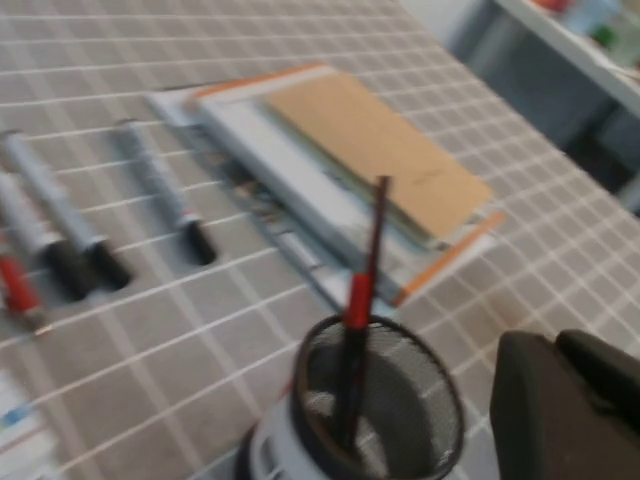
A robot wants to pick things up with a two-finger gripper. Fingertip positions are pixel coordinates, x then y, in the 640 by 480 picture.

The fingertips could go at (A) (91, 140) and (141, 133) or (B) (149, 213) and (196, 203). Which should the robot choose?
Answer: B

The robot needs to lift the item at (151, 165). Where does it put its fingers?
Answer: [[140, 195], [185, 189]]

